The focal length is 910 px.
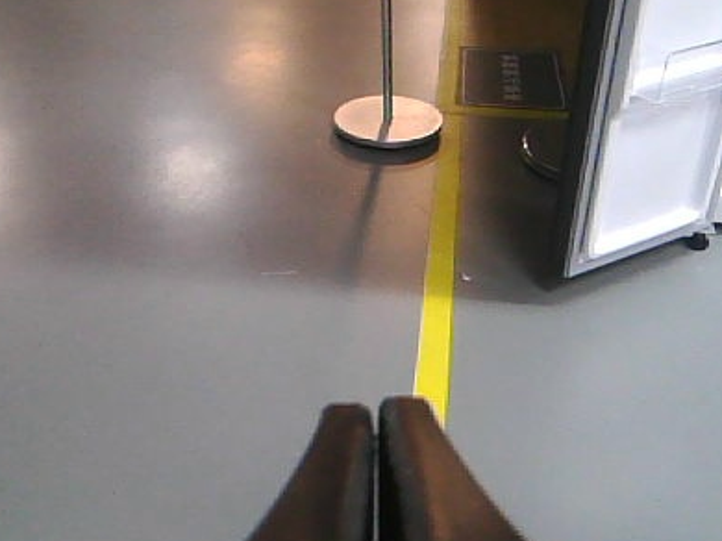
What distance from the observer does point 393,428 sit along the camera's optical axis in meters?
0.107

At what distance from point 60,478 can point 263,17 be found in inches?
78.77

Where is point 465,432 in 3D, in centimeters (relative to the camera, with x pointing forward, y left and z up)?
(138.9, -15.7, -24.4)

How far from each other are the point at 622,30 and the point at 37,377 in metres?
1.069

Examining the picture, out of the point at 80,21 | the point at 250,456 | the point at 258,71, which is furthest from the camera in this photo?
the point at 80,21

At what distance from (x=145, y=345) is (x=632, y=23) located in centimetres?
94.0

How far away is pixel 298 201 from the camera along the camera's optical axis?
1.964 meters

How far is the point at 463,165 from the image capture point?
83.09 inches

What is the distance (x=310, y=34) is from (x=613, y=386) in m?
1.737

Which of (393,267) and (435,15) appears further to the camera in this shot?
(435,15)

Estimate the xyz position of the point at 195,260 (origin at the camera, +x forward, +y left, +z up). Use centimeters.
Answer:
(177.4, 32.0, 2.0)

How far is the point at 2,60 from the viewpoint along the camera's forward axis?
8.637ft

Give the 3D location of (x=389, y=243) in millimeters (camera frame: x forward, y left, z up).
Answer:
(1827, -57, 54)

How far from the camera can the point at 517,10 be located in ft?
10.022

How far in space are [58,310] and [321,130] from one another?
86.7 cm

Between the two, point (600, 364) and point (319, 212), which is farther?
point (319, 212)

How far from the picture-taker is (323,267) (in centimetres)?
175.6

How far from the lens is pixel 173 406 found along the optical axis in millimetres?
1435

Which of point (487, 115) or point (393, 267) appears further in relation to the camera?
point (487, 115)

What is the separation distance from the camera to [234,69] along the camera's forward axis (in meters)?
2.591

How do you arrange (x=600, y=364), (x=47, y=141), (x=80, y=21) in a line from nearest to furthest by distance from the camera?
(x=600, y=364), (x=47, y=141), (x=80, y=21)

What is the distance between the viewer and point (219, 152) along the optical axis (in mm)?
2160

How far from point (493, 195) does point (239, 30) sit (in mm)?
1250
